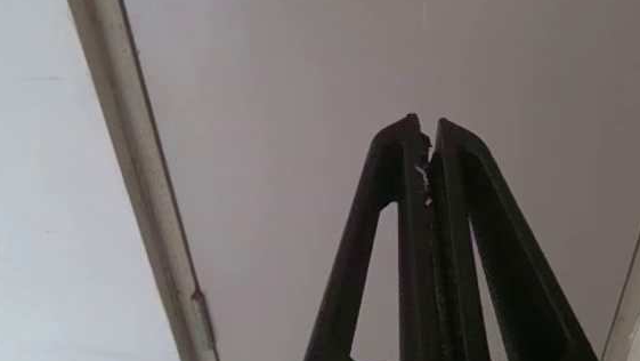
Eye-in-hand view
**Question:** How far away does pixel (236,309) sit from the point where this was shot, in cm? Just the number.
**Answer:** 93.1

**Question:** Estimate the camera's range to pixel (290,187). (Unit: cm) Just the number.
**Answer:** 78.7

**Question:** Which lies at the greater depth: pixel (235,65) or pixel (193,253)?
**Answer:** pixel (193,253)

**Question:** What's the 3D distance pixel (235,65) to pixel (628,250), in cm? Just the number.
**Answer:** 48.0

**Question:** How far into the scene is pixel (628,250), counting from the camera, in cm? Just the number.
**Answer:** 81.9

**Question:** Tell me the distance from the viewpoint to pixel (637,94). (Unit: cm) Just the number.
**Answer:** 68.0

